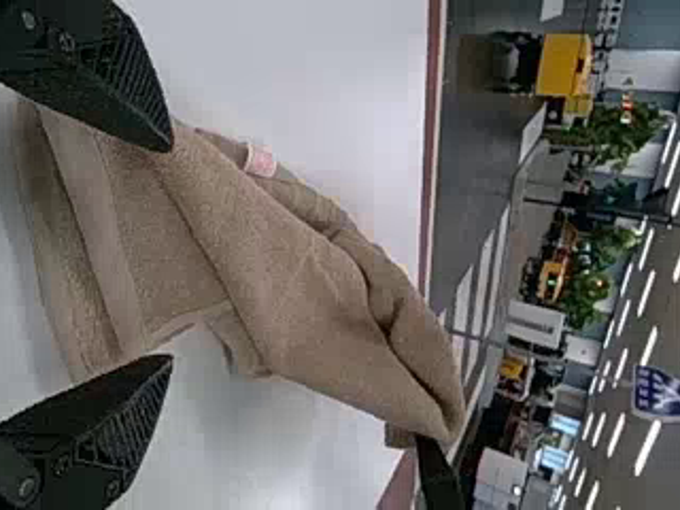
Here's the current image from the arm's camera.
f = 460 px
Q1. Is pixel 436,264 more distant from the camera than 9 m?
[A] No
[B] Yes
A1. A

Q2. Is pixel 477,413 more distant from the camera than 4 m?
[A] No
[B] Yes
A2. B

Q3. Is pixel 449,103 more distant from the camera than 2 m?
[A] Yes
[B] No
A3. A

Q4. Is pixel 164,30 more distant from the camera than 0.1 m?
[A] No
[B] Yes
A4. B

